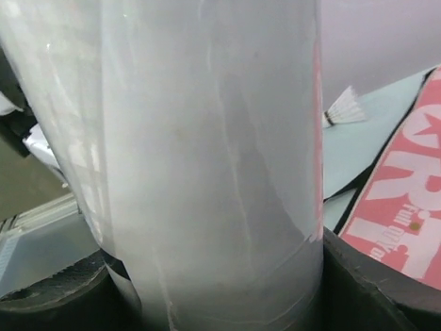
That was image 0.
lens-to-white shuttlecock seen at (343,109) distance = 24.3 inches.
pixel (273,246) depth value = 3.0 inches.
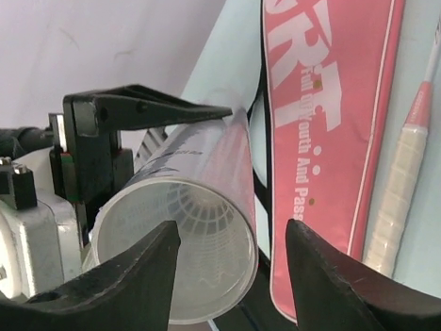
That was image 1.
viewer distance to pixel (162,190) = 7.2 inches.
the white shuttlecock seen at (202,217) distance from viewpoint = 7.6 inches.
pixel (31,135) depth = 9.5 inches.
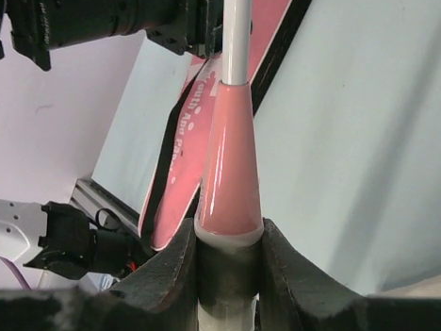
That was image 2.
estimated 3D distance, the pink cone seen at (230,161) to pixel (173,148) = 17.1 inches.
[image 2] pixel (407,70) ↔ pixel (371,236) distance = 5.9 inches.
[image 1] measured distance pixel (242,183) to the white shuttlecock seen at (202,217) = 1.3 inches.
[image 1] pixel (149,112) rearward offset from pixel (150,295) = 5.6 inches.
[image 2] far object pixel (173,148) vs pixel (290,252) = Pixel (173,148).
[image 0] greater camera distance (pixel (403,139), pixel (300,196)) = Pixel (403,139).
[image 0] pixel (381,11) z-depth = 25.3 inches.
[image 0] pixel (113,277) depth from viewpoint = 3.6 inches.
